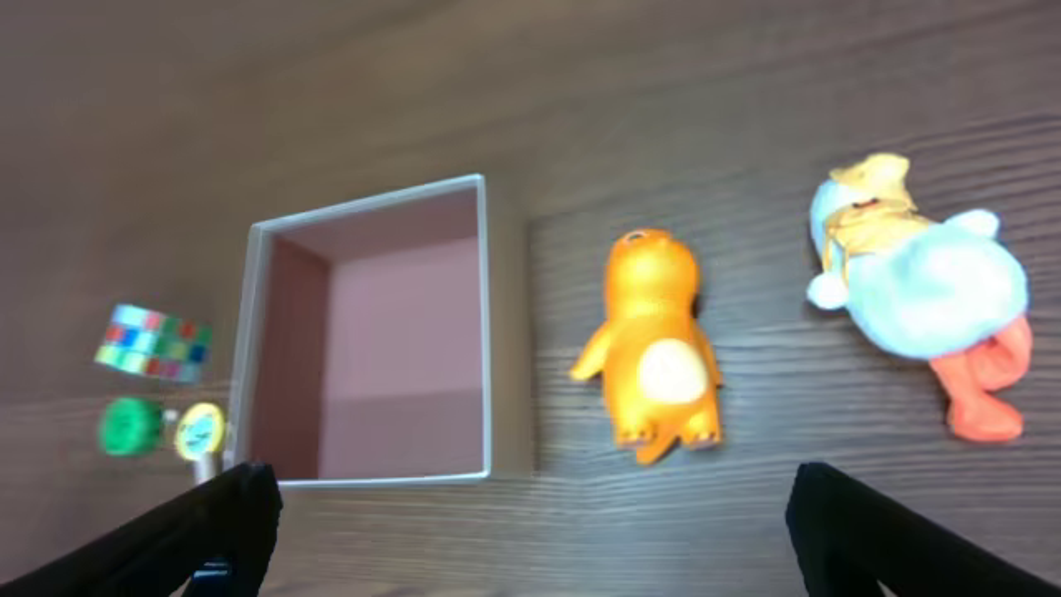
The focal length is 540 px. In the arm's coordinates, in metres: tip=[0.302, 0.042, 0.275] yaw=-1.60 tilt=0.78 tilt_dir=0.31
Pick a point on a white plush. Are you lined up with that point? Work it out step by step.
White plush: pixel (934, 297)
Where the gripper would land if lowered straight down: (661, 471)
Gap right in the picture ≈ 0.147 m
Gap up in the picture ≈ 0.086 m
Picture right, in the arm's axes = (cos(yaw), sin(yaw)) = (cos(-1.60), sin(-1.60)) = (-0.029, -1.000)
Picture up, in the arm's axes = (-sin(yaw), cos(yaw)) = (1.000, -0.029)
Move = gap right × picture right + gap up × picture up = 0.147 × (-0.029, -1.000) + 0.086 × (1.000, -0.029) = (0.082, -0.149) m
Goal = tip + move = (0.302, 0.042) + (0.082, -0.149) = (0.384, -0.107) m
Distance to move = √(0.082² + (-0.149)²) = 0.170 m
Lined up (within 0.02 m)? 0.170 ≥ 0.02, so no
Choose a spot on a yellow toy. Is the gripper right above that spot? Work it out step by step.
Yellow toy: pixel (650, 350)
Where the gripper would land if lowered straight down: (661, 471)
Gap right in the picture ≈ 0.003 m
Gap up in the picture ≈ 0.067 m
Picture right, in the arm's axes = (cos(yaw), sin(yaw)) = (cos(-1.60), sin(-1.60)) = (-0.029, -1.000)
Picture up, in the arm's axes = (-sin(yaw), cos(yaw)) = (1.000, -0.029)
Move = gap right × picture right + gap up × picture up = 0.003 × (-0.029, -1.000) + 0.067 × (1.000, -0.029) = (0.067, -0.005) m
Goal = tip + move = (0.302, 0.042) + (0.067, -0.005) = (0.369, 0.037) m
Distance to move = √(0.067² + (-0.005)²) = 0.067 m
Lined up (within 0.02 m)? 0.067 ≥ 0.02, so no
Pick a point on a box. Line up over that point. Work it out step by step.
Box: pixel (382, 398)
Where the gripper would land if lowered straight down: (661, 471)
Gap right in the picture ≈ -0.219 m
Gap up in the picture ≈ 0.053 m
Picture right, in the arm's axes = (cos(yaw), sin(yaw)) = (cos(-1.60), sin(-1.60)) = (-0.029, -1.000)
Picture up, in the arm's axes = (-sin(yaw), cos(yaw)) = (1.000, -0.029)
Move = gap right × picture right + gap up × picture up = -0.219 × (-0.029, -1.000) + 0.053 × (1.000, -0.029) = (0.059, 0.217) m
Goal = tip + move = (0.302, 0.042) + (0.059, 0.217) = (0.361, 0.259) m
Distance to move = √(0.059² + 0.217²) = 0.225 m
Lined up before the move (within 0.02 m)? 0.225 ≥ 0.02, so no
